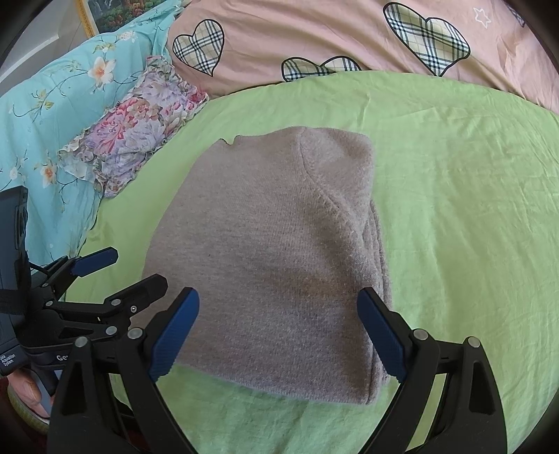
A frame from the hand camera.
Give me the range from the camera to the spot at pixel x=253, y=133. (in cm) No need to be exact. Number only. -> 37
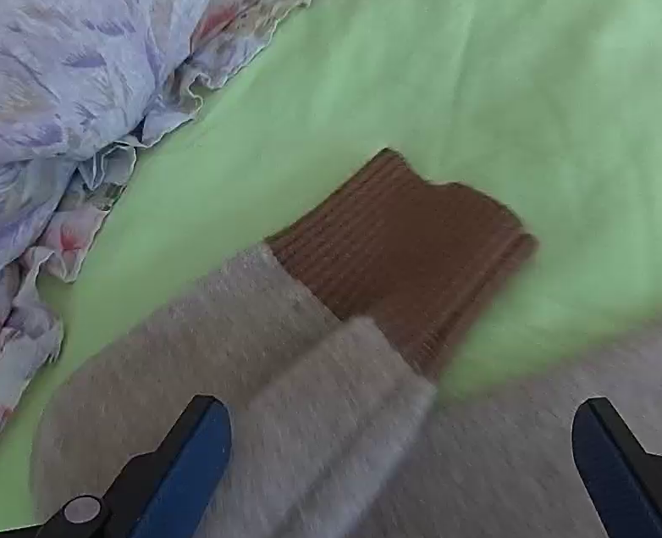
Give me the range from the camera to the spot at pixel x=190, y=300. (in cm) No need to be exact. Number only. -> 18
